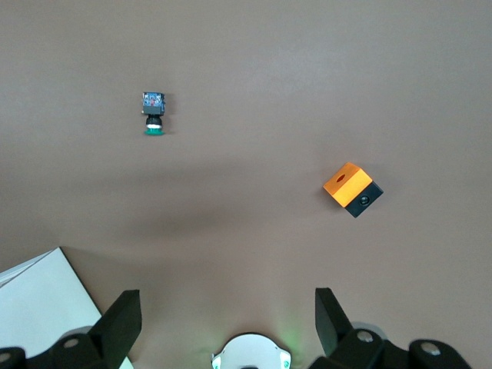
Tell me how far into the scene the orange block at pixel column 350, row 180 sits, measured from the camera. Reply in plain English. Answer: The orange block at pixel column 350, row 180 lies at roughly 537 mm from the camera.
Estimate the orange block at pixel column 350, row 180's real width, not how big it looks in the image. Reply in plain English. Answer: Edge to edge, the orange block at pixel column 350, row 180 spans 70 mm.
